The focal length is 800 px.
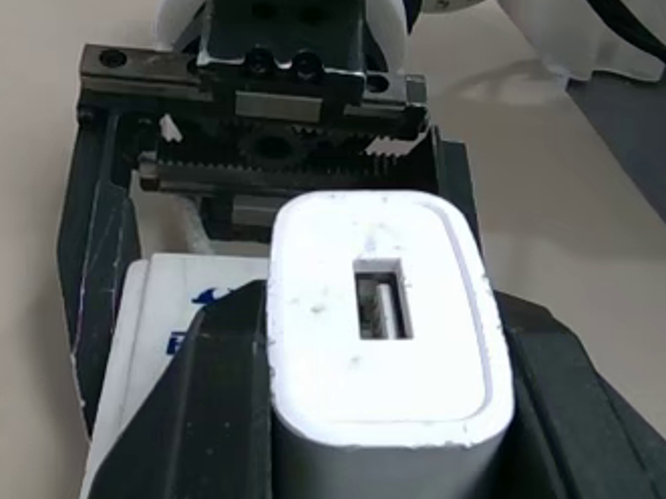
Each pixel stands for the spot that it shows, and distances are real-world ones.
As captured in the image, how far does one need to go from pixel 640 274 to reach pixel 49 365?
16.2 centimetres

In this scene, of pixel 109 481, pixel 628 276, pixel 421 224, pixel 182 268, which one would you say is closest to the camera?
pixel 109 481

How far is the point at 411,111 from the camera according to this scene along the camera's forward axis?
0.178 m

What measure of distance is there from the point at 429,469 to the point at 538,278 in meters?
0.160

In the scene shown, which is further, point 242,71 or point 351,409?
point 242,71

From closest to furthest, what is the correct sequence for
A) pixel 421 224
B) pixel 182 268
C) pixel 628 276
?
1. pixel 421 224
2. pixel 182 268
3. pixel 628 276

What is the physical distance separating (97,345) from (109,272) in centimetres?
1.5

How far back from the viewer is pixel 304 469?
2.83 inches

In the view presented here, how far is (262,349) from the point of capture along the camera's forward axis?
0.256 feet

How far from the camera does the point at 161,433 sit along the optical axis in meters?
0.068

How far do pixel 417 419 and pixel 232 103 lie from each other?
0.114 metres

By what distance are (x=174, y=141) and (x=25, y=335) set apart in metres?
0.059

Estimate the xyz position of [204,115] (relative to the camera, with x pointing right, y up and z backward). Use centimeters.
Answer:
(-2.9, 3.0, -17.5)

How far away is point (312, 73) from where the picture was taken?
166 mm

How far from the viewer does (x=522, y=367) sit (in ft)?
0.255

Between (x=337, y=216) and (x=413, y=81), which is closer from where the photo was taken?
(x=337, y=216)

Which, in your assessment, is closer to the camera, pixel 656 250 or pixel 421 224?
pixel 421 224

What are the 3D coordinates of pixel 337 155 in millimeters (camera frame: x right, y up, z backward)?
(1, 22, -190)

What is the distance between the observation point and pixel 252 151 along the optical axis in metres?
0.185

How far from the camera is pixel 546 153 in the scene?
0.918 ft

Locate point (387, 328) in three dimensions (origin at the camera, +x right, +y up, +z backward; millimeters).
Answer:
(6, -8, -84)

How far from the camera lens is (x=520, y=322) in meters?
0.085

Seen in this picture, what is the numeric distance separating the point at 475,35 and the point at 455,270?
0.286m
